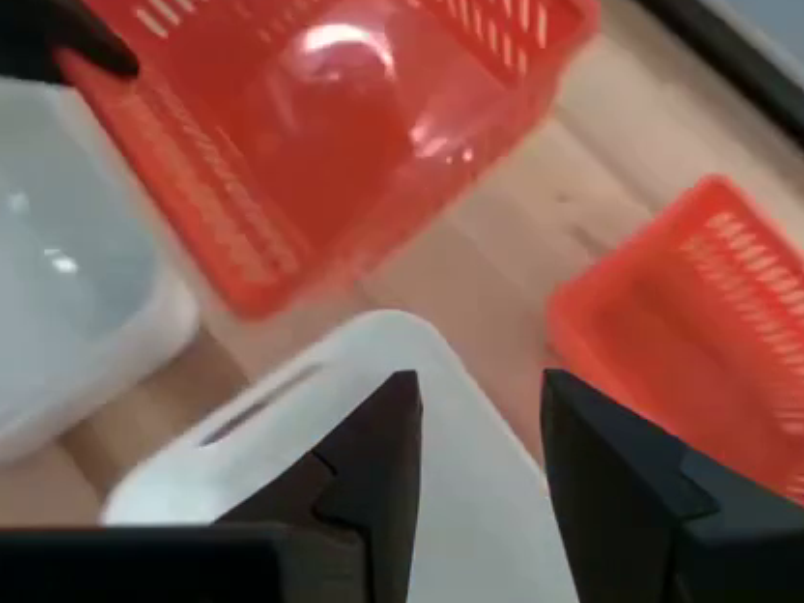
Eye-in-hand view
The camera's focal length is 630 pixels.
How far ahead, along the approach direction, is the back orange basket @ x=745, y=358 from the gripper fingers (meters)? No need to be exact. About 0.20 m.
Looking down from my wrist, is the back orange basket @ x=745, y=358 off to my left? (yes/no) No.
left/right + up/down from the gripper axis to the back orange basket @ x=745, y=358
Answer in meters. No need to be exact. Right by 0.16 m; down by 0.09 m.
